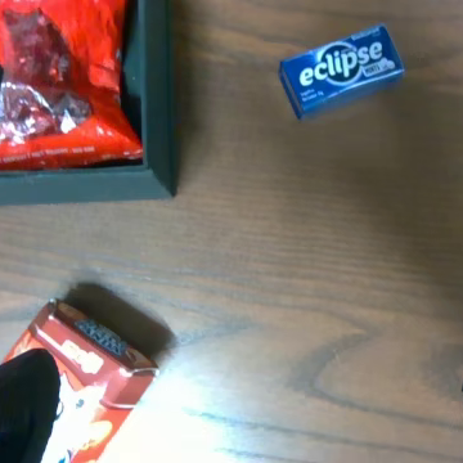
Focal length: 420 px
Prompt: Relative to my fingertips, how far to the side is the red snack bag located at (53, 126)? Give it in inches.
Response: left: 4.6 in

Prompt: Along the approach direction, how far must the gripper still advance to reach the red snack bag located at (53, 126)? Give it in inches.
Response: about 6.4 in

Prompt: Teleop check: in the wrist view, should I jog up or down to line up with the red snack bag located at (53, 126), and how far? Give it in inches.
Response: up: 1.1 in

